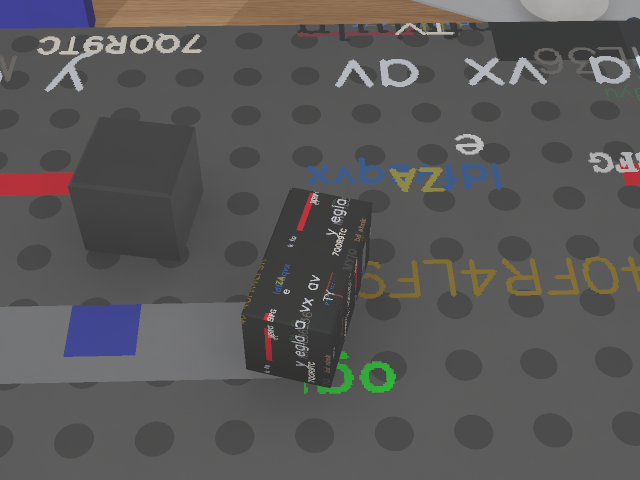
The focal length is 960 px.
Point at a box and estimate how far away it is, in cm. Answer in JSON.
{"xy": [307, 287], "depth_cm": 36.7}
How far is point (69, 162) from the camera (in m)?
0.466
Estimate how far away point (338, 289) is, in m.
0.366
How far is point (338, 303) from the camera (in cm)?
36.2
